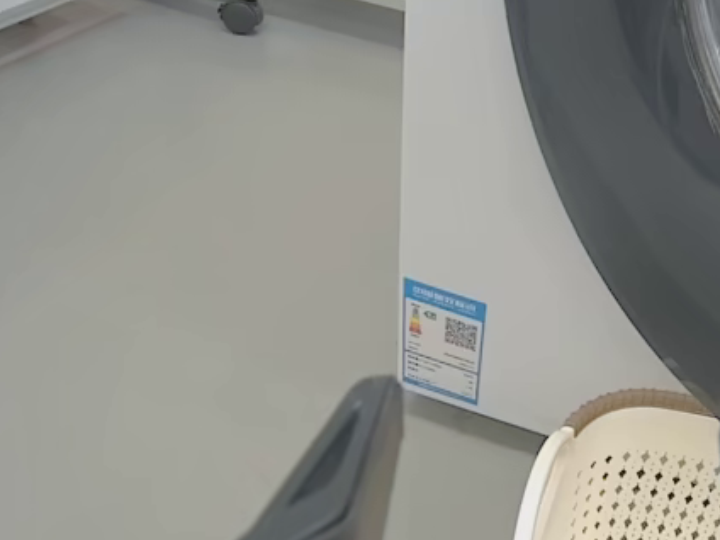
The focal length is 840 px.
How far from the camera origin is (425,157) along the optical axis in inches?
21.66

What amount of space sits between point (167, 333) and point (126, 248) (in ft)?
0.478

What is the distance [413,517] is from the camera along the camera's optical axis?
62.8 centimetres

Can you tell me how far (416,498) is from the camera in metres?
0.643

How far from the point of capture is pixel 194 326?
2.672 ft

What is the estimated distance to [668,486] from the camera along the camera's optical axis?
21.39 inches

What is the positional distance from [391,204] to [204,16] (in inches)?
24.05

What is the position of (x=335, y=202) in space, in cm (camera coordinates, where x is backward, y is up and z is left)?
(-97.5, 7.5, 2.5)

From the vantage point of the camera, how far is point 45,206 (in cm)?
98.0

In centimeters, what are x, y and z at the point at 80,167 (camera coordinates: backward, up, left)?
(-104.3, 11.6, 30.9)

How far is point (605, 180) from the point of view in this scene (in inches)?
18.12

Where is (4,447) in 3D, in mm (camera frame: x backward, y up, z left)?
(-713, -138, 267)

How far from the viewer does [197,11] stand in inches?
56.38

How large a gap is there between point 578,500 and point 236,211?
1.806ft

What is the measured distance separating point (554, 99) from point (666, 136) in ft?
0.215

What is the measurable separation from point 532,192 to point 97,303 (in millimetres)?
484

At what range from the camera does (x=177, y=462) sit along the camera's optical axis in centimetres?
68.9

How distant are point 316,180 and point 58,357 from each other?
13.86 inches
